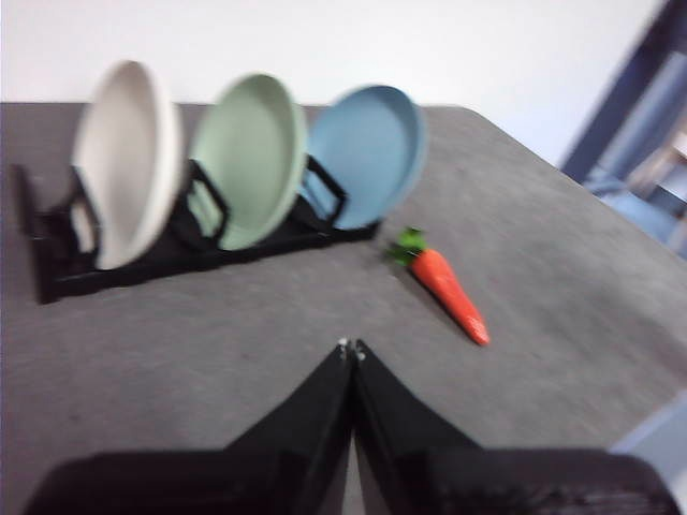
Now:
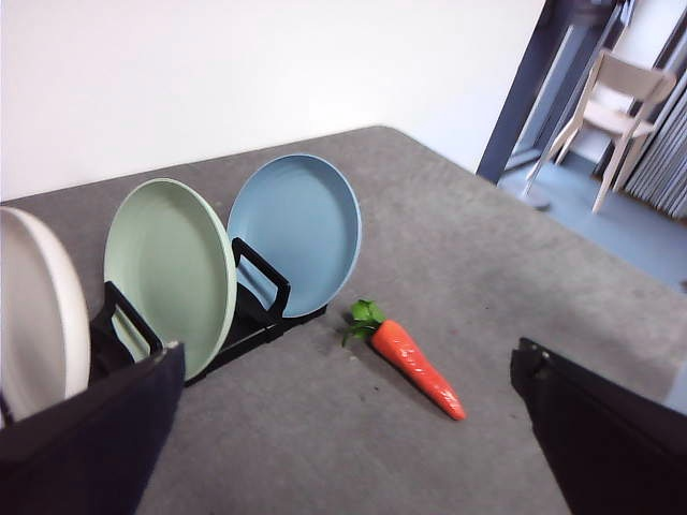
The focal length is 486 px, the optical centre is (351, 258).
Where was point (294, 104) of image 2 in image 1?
[381, 67]
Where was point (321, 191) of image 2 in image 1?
[390, 121]
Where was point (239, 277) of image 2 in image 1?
[303, 191]
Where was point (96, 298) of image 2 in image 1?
[179, 186]
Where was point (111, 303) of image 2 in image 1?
[192, 181]
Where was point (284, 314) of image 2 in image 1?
[335, 225]
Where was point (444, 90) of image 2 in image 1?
[530, 84]
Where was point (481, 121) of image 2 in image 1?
[564, 126]
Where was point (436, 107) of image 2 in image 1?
[519, 100]
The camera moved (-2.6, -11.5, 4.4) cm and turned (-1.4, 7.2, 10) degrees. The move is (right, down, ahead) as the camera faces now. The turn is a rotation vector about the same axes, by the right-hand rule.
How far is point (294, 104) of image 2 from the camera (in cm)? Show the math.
Match in image 1: (381, 67)
Lens distortion: small
Corrected for the turn = (381, 67) rotated by (1.4, -7.2, -10) degrees = (285, 55)
Disparity in y = 55 - 104 = -49 px
Pixels from centre = 55 - 258 = -203 px
Depth = (focal length · move down - pixels from centre · move ahead) / disparity = (486 · (-11.5) - (-203) · 4.4) / (-49) = (-5589 - (-893.2)) / (-49) = -4695.8 / (-49) = 95.8 cm
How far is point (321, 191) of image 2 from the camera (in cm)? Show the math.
Match in image 1: (390, 121)
Lens distortion: small
Corrected for the turn = (390, 121) rotated by (1.4, -7.2, -10) degrees = (304, 109)
Disparity in y = 109 - 191 = -82 px
Pixels from centre = 109 - 258 = -149 px
Depth = (focal length · move down - pixels from centre · move ahead) / disparity = (486 · (-11.5) - (-149) · 4.4) / (-82) = (-5589 - (-655.6)) / (-82) = -4933.4 / (-82) = 60.2 cm
